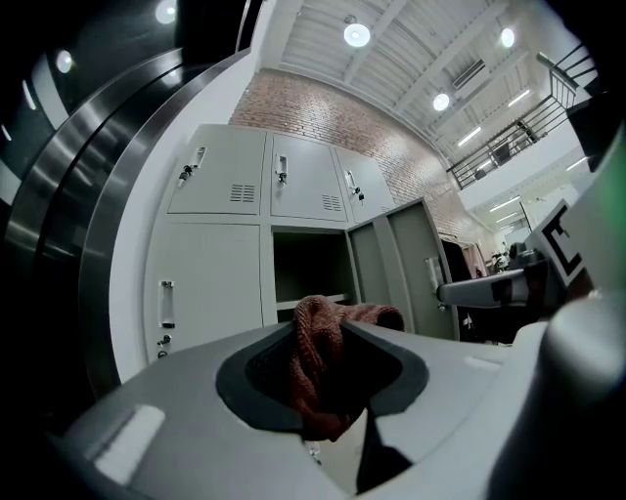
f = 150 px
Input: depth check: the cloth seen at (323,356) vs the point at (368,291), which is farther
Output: the point at (368,291)
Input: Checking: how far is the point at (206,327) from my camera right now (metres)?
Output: approx. 0.254 m
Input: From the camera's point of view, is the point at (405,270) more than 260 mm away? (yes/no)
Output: yes
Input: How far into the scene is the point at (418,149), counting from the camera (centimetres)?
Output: approx. 269.7 cm
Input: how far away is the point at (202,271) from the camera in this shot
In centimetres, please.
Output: approx. 28.8 cm
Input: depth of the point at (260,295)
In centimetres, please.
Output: approx. 32.5 cm
